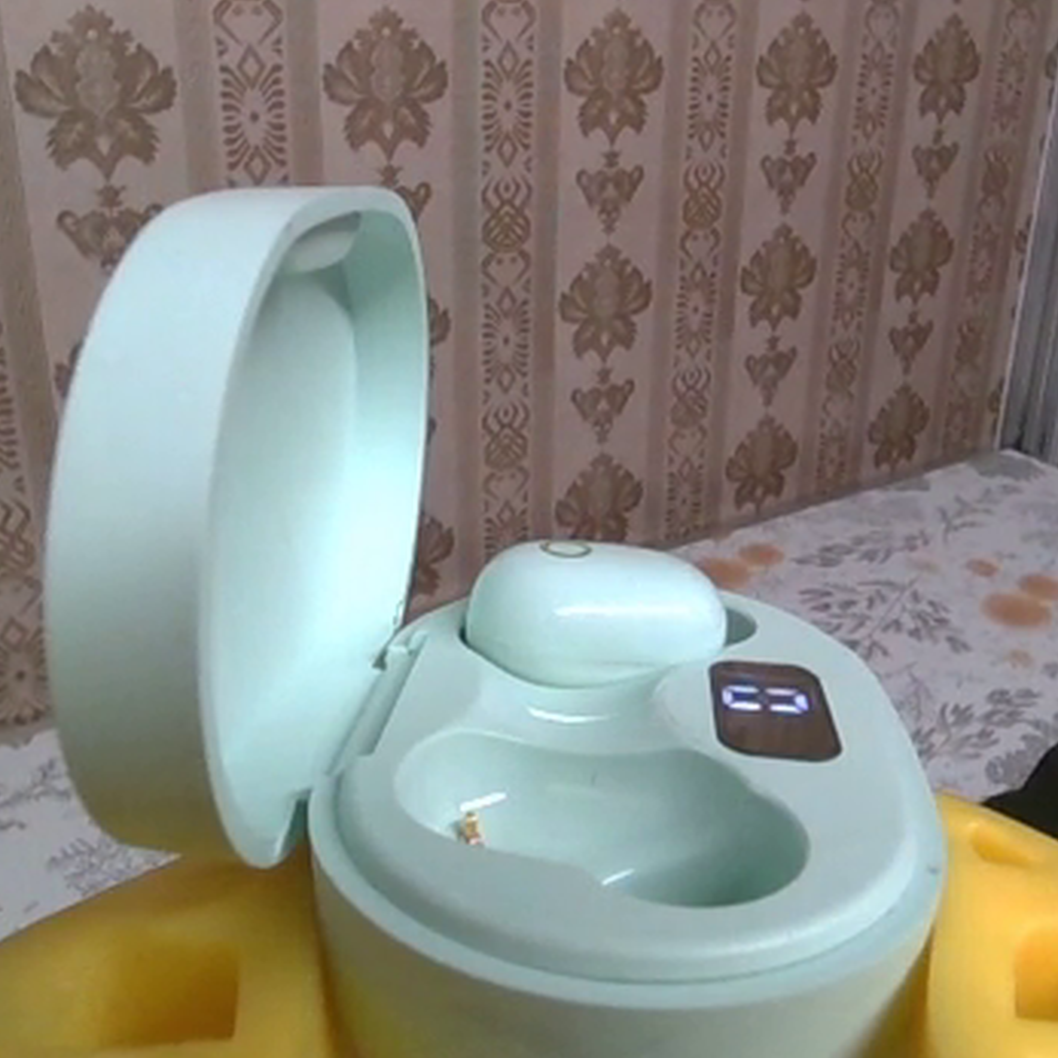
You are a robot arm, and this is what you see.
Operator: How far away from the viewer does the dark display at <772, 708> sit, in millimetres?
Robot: around 84 mm
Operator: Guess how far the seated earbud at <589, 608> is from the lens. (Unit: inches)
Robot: around 3.6 in
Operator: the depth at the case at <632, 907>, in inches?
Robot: around 2.4 in
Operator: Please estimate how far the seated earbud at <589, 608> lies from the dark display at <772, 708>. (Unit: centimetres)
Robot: around 1.6 cm
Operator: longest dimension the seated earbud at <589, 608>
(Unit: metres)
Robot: around 0.021 m
